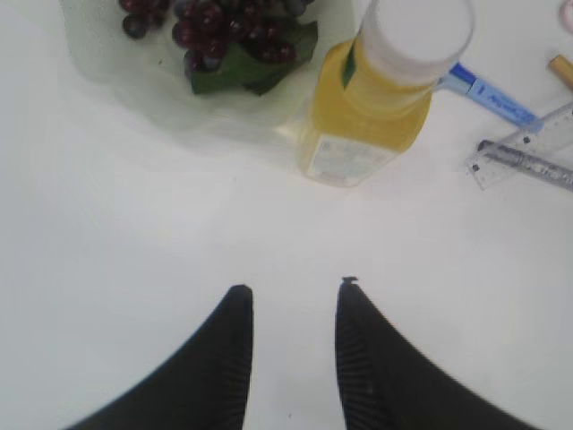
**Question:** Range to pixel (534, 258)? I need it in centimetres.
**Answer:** 35.7

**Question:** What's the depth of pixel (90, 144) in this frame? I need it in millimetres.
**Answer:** 351

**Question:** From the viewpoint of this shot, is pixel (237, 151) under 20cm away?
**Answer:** no

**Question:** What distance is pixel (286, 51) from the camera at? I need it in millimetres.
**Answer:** 326

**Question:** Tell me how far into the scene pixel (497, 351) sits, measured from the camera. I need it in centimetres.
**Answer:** 34.7

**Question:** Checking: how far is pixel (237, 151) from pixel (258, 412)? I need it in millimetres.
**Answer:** 201

